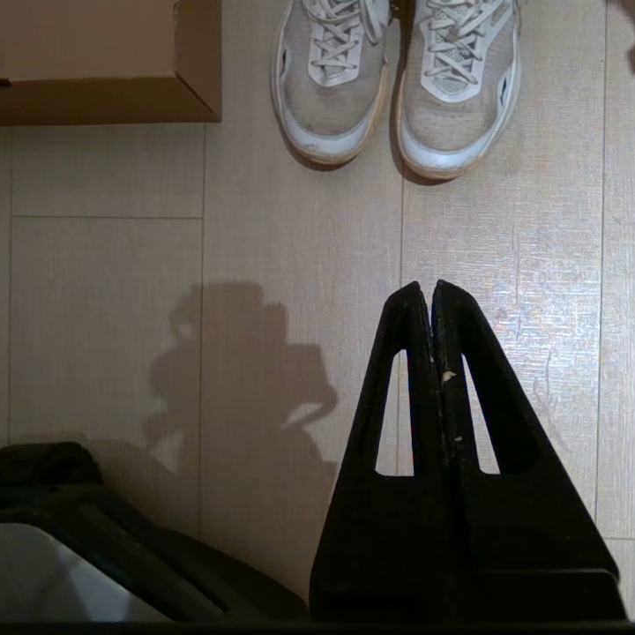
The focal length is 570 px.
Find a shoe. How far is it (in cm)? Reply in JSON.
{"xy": [330, 63], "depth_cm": 52.5}
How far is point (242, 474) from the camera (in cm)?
59.1
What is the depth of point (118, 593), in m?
0.341
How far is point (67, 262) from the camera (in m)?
0.592
